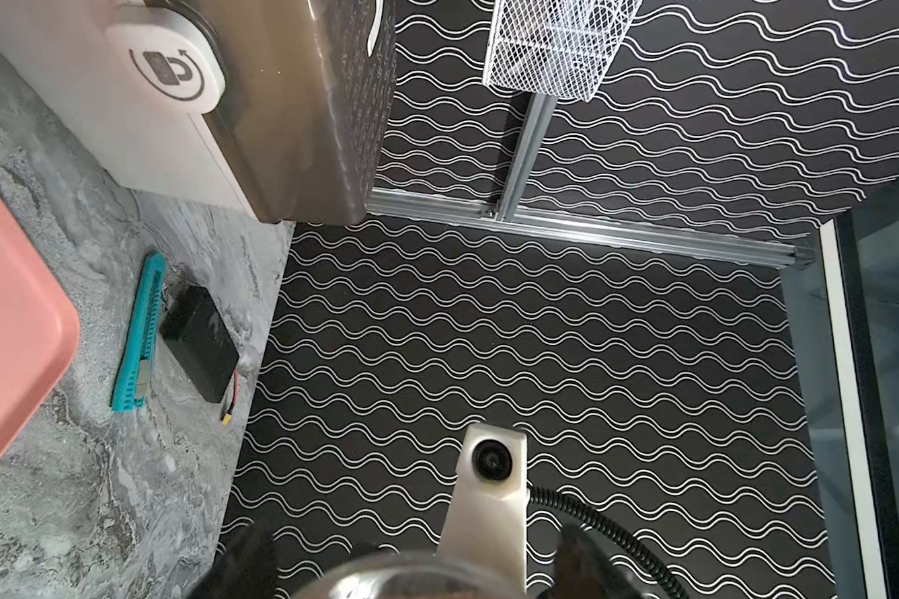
### Please state how far the black battery pack at pixel x=195, y=332 has to travel left/right, up/down and forward/back, in directions relative to the camera, to get to the teal utility knife at pixel x=137, y=360. (in inches) Round it.
left: 1, down: 1, back: 3

### Estimate the width of the black battery pack: is it above 4 in?
no

